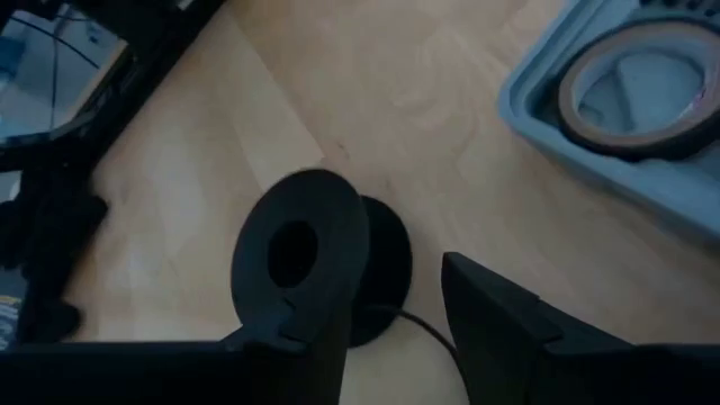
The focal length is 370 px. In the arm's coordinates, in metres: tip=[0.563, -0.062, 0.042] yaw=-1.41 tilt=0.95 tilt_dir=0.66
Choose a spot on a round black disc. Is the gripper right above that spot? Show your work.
Round black disc: at (383, 270)
Spot straight below the gripper: (440, 285)
Error right in the picture ≈ -0.013 m
Error up in the picture ≈ 0.003 m
Picture right, in the arm's axes = (cos(yaw), sin(yaw)) = (cos(-1.41), sin(-1.41)) = (0.160, -0.987)
Picture up, in the arm's axes = (-sin(yaw), cos(yaw)) = (0.987, 0.160)
Move = error right · picture right + error up · picture up = -0.013 · (0.160, -0.987) + 0.003 · (0.987, 0.160) = (0.001, 0.013) m
New position = tip + move = (0.563, -0.062) + (0.001, 0.013) = (0.564, -0.049) m
Distance to move = √(0.001² + 0.013²) = 0.013 m
Lined up (within 0.02 m)? 0.013 < 0.02, so yes
